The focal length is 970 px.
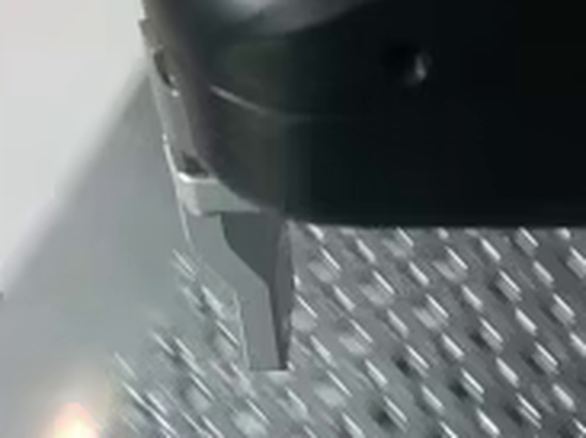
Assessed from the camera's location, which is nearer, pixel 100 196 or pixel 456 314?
pixel 456 314

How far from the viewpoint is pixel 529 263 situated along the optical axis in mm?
342

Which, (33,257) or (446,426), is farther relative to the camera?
(33,257)

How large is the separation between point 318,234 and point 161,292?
0.191 ft

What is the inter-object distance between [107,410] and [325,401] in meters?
0.070

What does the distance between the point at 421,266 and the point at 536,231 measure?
45 millimetres

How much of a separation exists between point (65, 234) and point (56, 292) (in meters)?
0.022

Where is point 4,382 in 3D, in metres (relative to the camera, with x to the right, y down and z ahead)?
(-0.092, 0.053, 0.321)

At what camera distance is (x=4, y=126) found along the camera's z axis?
36.7 centimetres

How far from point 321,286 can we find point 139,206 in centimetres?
7.1

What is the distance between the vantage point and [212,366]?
323mm

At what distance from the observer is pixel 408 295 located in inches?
13.22

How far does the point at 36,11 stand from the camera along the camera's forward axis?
1.286 ft

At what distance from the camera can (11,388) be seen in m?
0.320

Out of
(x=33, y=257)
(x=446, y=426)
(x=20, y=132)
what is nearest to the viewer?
(x=446, y=426)

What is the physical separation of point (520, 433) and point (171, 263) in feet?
0.434

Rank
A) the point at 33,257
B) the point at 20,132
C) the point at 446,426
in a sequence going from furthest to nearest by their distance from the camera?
the point at 20,132 > the point at 33,257 > the point at 446,426

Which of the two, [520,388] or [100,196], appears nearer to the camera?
[520,388]

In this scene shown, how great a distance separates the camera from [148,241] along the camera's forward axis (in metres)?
0.345

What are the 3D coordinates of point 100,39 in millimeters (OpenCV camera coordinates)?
(-72, -67, 386)

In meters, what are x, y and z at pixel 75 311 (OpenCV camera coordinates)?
(-0.072, 0.031, 0.332)

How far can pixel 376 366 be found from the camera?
12.74 inches

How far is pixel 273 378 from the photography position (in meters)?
0.321
